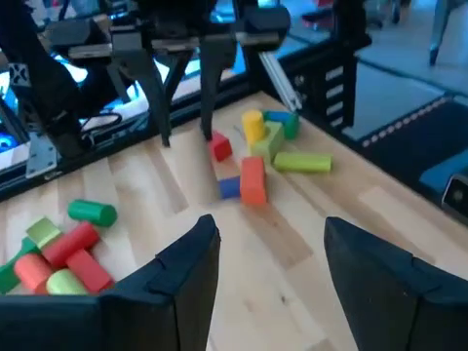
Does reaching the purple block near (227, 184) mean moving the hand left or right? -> left
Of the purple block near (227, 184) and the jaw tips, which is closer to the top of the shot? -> the purple block near (227, 184)
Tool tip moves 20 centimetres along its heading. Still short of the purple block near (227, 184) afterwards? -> yes
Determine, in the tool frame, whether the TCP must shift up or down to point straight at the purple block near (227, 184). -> down
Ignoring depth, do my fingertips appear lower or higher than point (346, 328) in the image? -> higher
